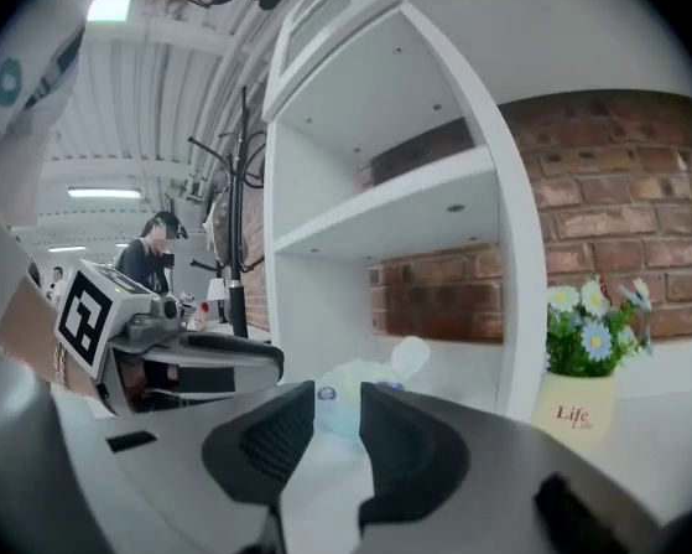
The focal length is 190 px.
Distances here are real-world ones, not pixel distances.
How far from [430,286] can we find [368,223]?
0.30 metres

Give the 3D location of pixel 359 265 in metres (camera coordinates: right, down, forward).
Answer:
(0.029, -0.024, 0.398)

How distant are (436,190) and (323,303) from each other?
9.69 inches

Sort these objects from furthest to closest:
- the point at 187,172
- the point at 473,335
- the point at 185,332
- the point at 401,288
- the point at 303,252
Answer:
the point at 187,172, the point at 401,288, the point at 473,335, the point at 303,252, the point at 185,332

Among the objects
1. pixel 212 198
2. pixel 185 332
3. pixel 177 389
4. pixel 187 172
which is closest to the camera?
pixel 177 389

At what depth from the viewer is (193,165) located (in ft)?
5.46

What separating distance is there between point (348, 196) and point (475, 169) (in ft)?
1.09

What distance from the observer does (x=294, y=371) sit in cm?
25.8

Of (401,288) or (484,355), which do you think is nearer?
(484,355)

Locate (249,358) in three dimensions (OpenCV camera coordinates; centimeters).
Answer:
(-7.3, 6.1, 12.2)

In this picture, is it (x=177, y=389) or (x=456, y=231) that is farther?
(x=456, y=231)

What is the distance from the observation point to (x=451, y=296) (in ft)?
1.23

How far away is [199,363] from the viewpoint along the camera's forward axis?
97 millimetres

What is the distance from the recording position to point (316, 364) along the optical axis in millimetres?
291

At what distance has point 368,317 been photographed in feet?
1.34

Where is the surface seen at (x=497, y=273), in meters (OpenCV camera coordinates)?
(0.294, -0.012, 0.313)

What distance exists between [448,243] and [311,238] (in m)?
0.23

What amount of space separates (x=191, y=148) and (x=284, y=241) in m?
3.01

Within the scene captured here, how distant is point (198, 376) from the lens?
0.10 metres

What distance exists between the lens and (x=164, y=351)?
8.9 centimetres

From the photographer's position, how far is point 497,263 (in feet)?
1.03

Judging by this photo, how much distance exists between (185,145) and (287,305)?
9.979 feet

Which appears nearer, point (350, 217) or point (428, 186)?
point (428, 186)
